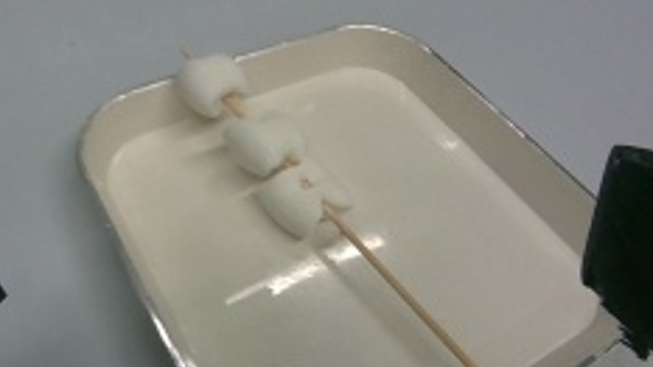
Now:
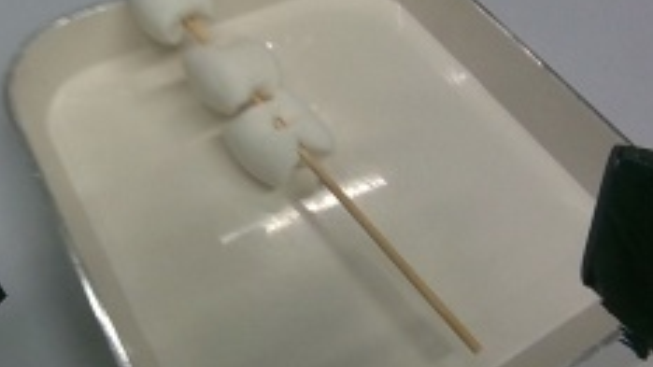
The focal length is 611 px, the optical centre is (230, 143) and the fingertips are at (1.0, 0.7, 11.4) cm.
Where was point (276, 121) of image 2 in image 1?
[303, 182]
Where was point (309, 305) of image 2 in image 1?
[334, 337]
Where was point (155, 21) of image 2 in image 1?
[200, 97]
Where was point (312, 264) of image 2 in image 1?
[335, 302]
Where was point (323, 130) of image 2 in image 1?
[343, 189]
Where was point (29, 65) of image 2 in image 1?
[95, 134]
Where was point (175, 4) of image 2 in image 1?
[217, 83]
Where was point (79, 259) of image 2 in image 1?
[146, 296]
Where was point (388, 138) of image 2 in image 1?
[397, 197]
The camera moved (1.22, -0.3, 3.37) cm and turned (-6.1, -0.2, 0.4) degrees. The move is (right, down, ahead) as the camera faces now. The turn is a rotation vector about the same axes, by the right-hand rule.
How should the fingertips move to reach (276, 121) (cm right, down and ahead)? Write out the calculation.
Same point in image 1: (303, 182)
Lens distortion: small
With the camera's turn undone = (303, 182) rotated by (6.1, 0.2, -0.4) degrees = (305, 116)
Parallax in x = 305 - 276 = 29 px
Pixels from centre = 305 - 230 = 75 px
Depth = (focal length × move right - pixels from centre × move ahead) / parallax = (611 × 1.22 - 75 × 3.37) / 29 = (745.42 - 252.75) / 29 = 492.67 / 29 = 17.0 cm
Right of the camera = (x - centre x) × depth / focal length = (276 - 230) × 17.0 / 611 = 1.3 cm
Down from the camera = (y - centre y) × depth / focal length = (121 - 143) × 17.0 / 611 = -0.6 cm
Offset = (right, down, depth) - fingertips = (1.3, -0.6, 17.0) - (1.0, 0.7, 11.4) = (0.3, -1.3, 5.6) cm
Would the fingertips close on that exact spot? no
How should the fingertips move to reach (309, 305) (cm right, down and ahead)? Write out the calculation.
Same point in image 1: (334, 337)
Lens distortion: small
With the camera's turn undone = (334, 337) rotated by (6.1, 0.2, -0.4) degrees = (334, 267)
Parallax in y = 267 - 305 = -38 px
Pixels from centre = 267 - 143 = 124 px
Depth = (focal length × move down - pixels from centre × move ahead) / parallax = (611 × (-0.3) - 124 × 3.37) / (-38) = (-183.3 - 417.88) / (-38) = -601.18 / (-38) = 15.8 cm
Right of the camera = (x - centre x) × depth / focal length = (309 - 230) × 15.8 / 611 = 2.0 cm
Down from the camera = (y - centre y) × depth / focal length = (305 - 143) × 15.8 / 611 = 4.2 cm
Offset = (right, down, depth) - fingertips = (2.0, 4.2, 15.8) - (1.0, 0.7, 11.4) = (1.0, 3.5, 4.4) cm
Would the fingertips close on that exact spot? no
